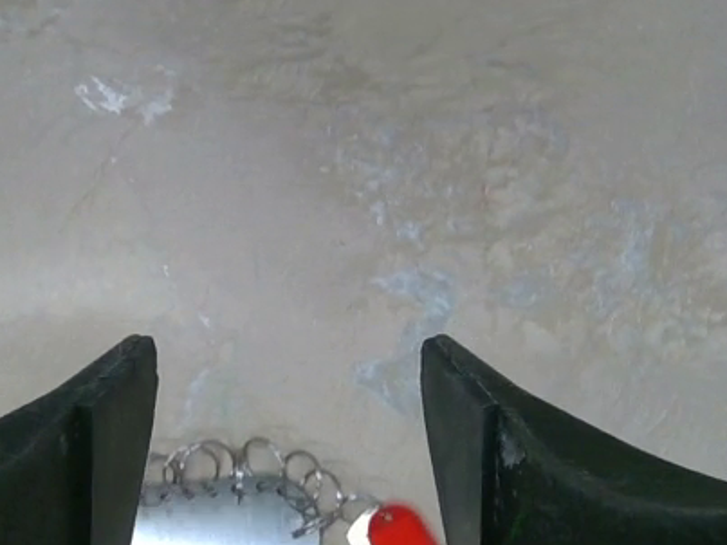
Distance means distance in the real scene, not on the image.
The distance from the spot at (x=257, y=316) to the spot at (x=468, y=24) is 14.5 centimetres.
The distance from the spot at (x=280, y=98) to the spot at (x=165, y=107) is 5.0 centimetres.
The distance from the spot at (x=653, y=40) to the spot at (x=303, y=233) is 15.3 centimetres.
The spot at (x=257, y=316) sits 28.7 centimetres from the camera.
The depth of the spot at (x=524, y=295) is 27.9 centimetres.
